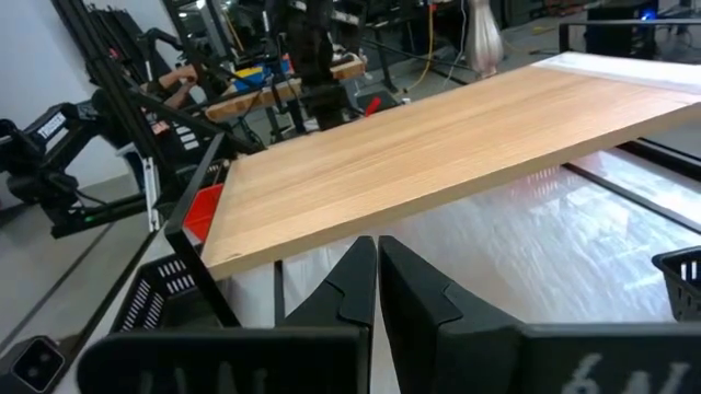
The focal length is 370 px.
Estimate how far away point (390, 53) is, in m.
3.58
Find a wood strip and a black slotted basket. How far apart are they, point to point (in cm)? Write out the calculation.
Wood strip: pixel (344, 180), depth ≈ 27.6 cm
Black slotted basket: pixel (677, 263), depth ≈ 25.7 cm
Difference across the image ≈ 24.6 cm
Depth difference = 27.6 - 25.7 = 1.9 cm
Distance = sqrt(difference across the image^2 + depth difference^2) = sqrt(24.6^2 + 1.9^2) = 24.7 cm
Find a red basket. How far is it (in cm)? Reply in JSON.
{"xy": [198, 219], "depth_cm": 51.7}
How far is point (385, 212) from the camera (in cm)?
22.3
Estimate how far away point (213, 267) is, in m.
0.22
